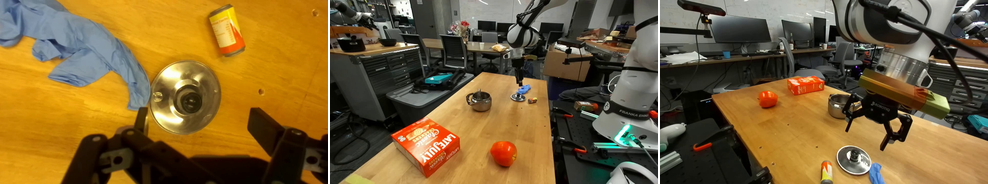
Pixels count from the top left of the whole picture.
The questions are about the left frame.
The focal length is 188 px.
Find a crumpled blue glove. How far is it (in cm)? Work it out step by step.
Location: (95, 46)
Opposite edges: (57, 81), (90, 20)
Size in pixels = sqrt((90 - 57)**2 + (81 - 20)**2) = 69 px
Real size ~ 7.4 cm
Depth = focal length * real size / size in pixels = 188 * 7.4 / 69 = 20.2 cm
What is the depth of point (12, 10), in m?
0.17
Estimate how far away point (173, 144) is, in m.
0.25
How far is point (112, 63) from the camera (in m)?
0.20
